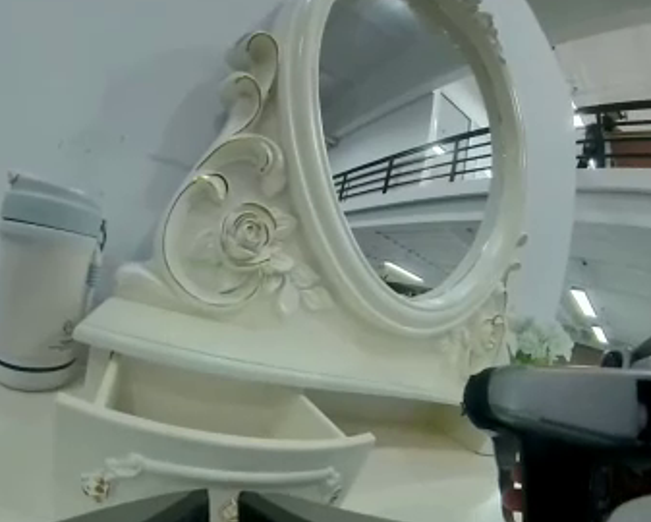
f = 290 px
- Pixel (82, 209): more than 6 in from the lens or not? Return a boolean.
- true
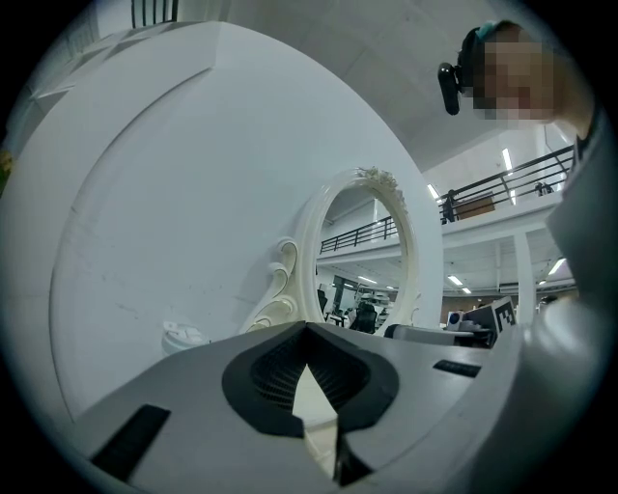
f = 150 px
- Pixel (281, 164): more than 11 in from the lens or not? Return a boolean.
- true
